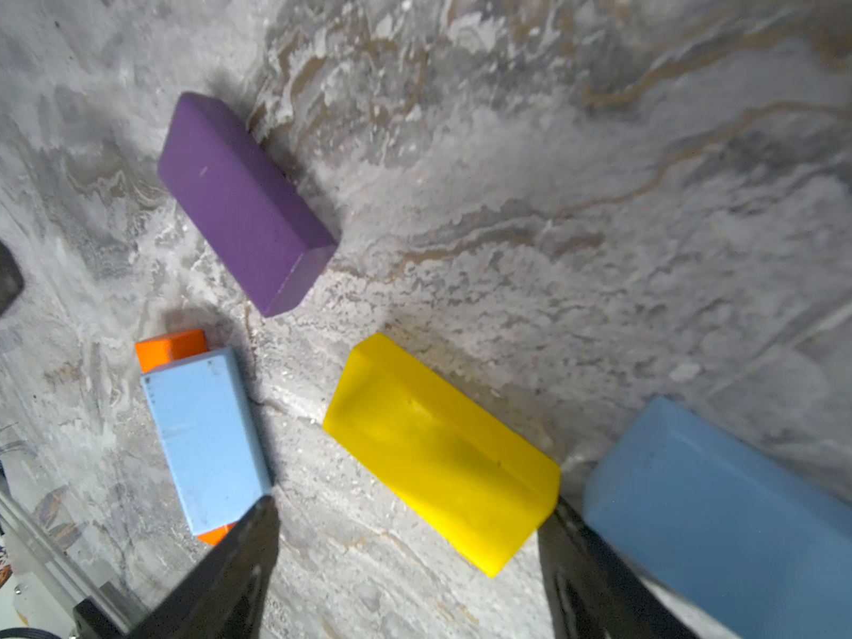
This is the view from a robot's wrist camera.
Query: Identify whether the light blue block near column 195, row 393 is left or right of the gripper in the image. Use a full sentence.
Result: In the photo, the light blue block near column 195, row 393 is found to the left of the gripper.
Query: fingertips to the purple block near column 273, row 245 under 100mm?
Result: yes
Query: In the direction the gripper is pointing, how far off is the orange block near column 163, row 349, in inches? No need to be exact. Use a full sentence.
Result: The along-axis distance from the fingertips to the orange block near column 163, row 349 works out to 2in.
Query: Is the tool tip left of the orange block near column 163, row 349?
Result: no
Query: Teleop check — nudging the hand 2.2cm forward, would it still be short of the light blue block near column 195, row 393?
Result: yes
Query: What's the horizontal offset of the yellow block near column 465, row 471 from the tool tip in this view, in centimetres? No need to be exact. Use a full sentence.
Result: Lining my fingers up with the yellow block near column 465, row 471 takes a sideways move of 1cm to the right.
